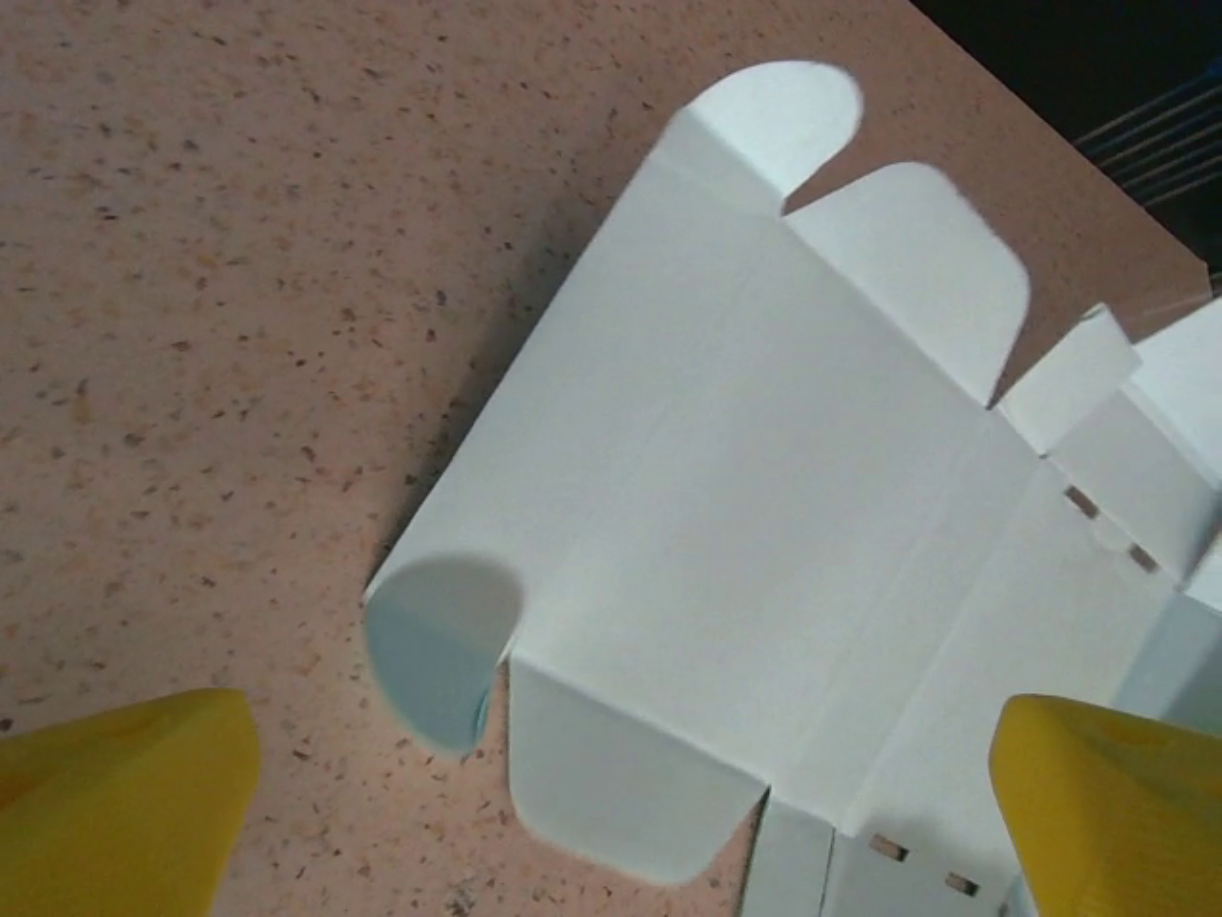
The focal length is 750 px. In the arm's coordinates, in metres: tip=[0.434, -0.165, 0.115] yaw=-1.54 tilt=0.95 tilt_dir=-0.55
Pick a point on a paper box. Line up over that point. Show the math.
Paper box: at (757, 549)
Where the gripper would land: (358, 699)
Gap right in the picture ≈ 0.111 m
Gap up in the picture ≈ 0.043 m
Picture right, in the arm's axes = (cos(yaw), sin(yaw)) = (cos(-1.54), sin(-1.54)) = (0.031, -1.000)
Picture up, in the arm's axes = (-sin(yaw), cos(yaw)) = (1.000, 0.031)
Move = gap right × picture right + gap up × picture up = 0.111 × (0.031, -1.000) + 0.043 × (1.000, 0.031) = (0.046, -0.110) m
New position = tip + move = (0.434, -0.165) + (0.046, -0.110) = (0.480, -0.275) m
Length of the move = √(0.046² + (-0.110)²) = 0.119 m
Lined up before the move (within 0.02 m)? 0.119 ≥ 0.02, so no
